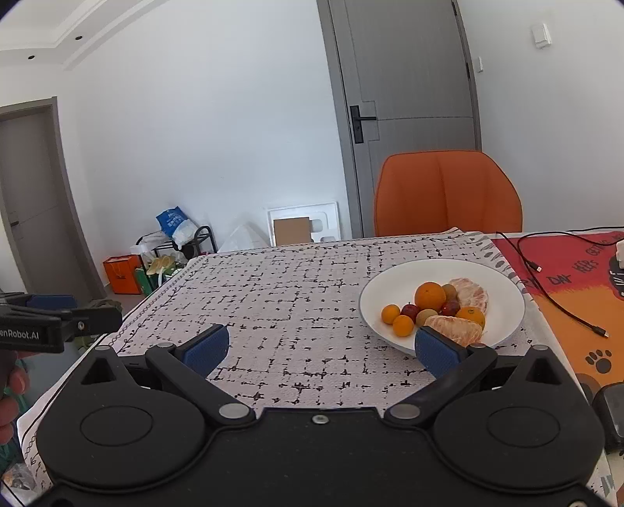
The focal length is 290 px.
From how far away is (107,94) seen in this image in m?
1.674

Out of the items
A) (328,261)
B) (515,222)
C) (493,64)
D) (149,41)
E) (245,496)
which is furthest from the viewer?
(149,41)

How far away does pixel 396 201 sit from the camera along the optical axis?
0.793 metres

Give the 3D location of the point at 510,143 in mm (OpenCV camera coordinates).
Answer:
(948, -571, 1142)

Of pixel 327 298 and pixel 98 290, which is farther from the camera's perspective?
pixel 98 290

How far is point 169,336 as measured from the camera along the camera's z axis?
1.272 ft

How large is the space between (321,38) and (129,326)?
179.6 cm

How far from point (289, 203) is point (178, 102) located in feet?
3.695

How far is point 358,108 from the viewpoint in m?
1.567

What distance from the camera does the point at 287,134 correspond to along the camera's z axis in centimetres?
169.9

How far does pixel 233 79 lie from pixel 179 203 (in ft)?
3.241

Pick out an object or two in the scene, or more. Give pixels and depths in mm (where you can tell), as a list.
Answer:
- black cable (561,309)
- patterned cloth (296,296): 445 mm
- white plate (503,288): 323 mm

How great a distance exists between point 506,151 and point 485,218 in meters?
0.744

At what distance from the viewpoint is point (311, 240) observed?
1897 millimetres

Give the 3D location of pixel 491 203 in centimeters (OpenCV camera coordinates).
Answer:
(52.3, -16.7, 77.3)

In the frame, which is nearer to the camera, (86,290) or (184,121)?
(184,121)

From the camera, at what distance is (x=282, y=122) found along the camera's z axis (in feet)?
5.487

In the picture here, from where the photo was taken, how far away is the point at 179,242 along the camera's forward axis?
1.874 m
